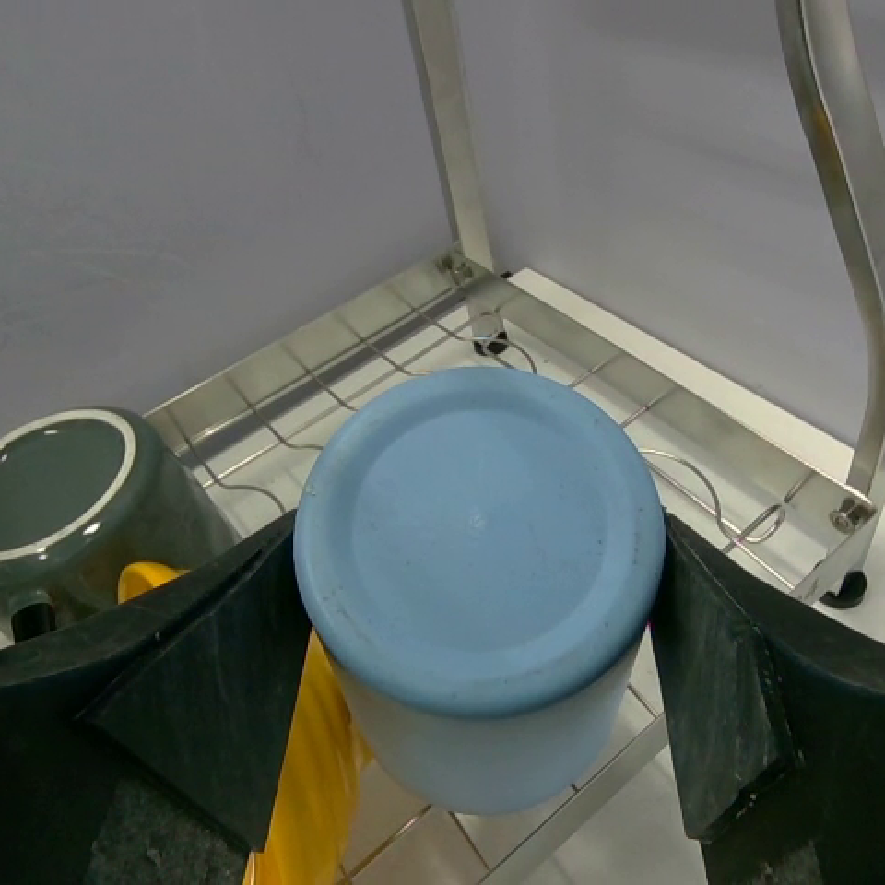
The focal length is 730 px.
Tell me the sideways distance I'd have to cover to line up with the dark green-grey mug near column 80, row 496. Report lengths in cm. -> left 14.4 cm
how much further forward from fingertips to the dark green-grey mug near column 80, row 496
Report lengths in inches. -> 2.5 in
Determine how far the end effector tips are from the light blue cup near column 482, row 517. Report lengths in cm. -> 3.2 cm
